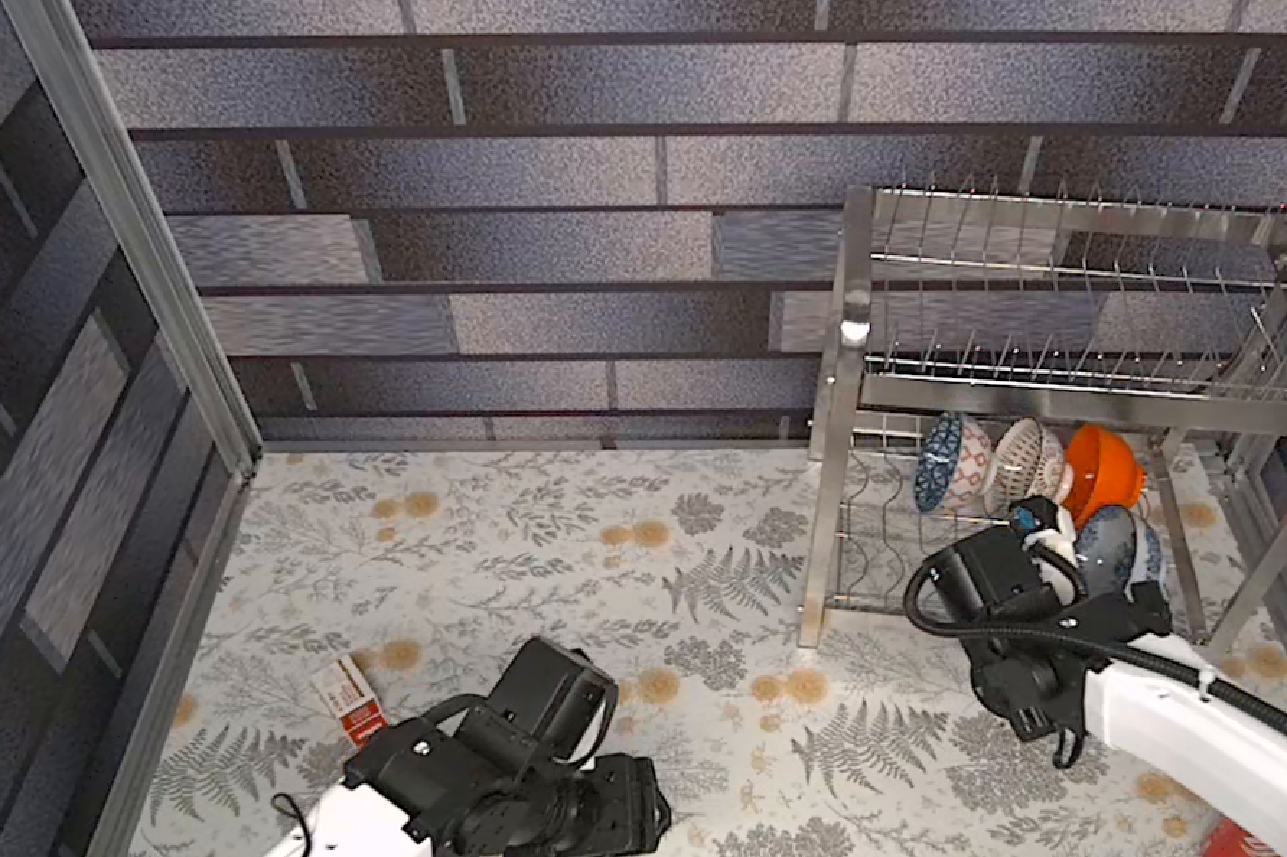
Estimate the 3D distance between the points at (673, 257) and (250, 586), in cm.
56.5
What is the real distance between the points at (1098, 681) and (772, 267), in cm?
63.4
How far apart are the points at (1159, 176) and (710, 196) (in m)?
0.436
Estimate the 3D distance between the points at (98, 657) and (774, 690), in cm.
64.3
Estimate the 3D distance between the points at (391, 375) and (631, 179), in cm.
38.0
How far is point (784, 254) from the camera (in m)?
1.082
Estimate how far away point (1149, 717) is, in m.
0.573
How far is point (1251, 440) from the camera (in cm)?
123.6
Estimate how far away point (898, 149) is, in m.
0.999
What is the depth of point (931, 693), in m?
1.032
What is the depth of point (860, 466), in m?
1.205
